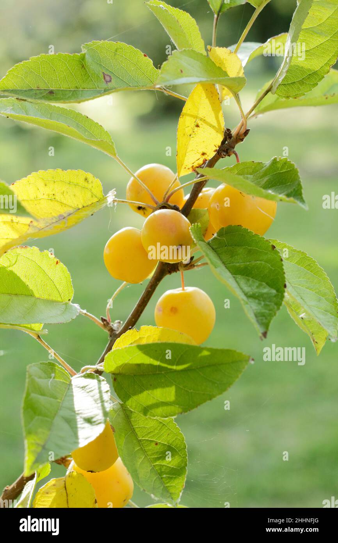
The green leaf at (x=171, y=376) and the brown twig at (x=166, y=267): which one is nearer to the camera?
The closer one is the green leaf.
Now find how far the brown twig at (x=166, y=267) is from the green leaf at (x=171, y=376). No need to be exact.
They're about 6cm apart.
What's the distance from my viewpoint to the yellow leaf at (x=200, y=128)? No need to be exact.
30cm.
How far away from the viewer does the yellow crabapple fruit at (x=240, y=210) sit? No need to be exact.
Approximately 30cm.
Estimate the distance from the camera to point (x=8, y=321). No need to be exact.
Depth: 29cm.
Point (x=253, y=205) and point (x=52, y=430): which is further from the camera?
Point (x=253, y=205).
How far does point (x=178, y=248) lie from the point of view of this shot? No need to be exact.
I'd say 30cm.
